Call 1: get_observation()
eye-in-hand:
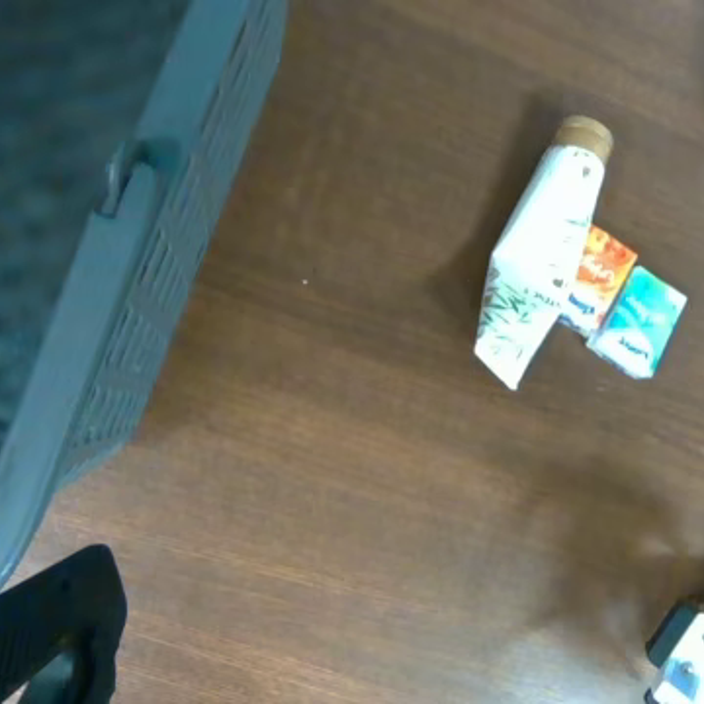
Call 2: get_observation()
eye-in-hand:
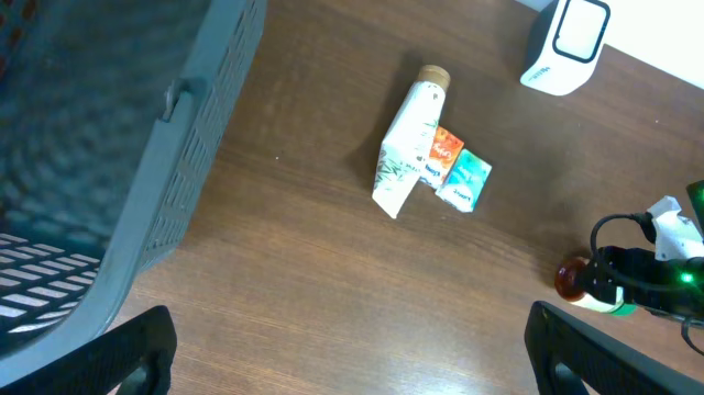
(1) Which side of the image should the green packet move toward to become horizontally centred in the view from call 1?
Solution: left
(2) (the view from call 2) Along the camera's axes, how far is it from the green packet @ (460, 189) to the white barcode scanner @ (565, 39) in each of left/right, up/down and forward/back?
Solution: 6.4 inches to the right; 8.7 inches up; 0.9 inches forward
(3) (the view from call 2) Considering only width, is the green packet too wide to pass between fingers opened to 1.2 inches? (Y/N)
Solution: Y
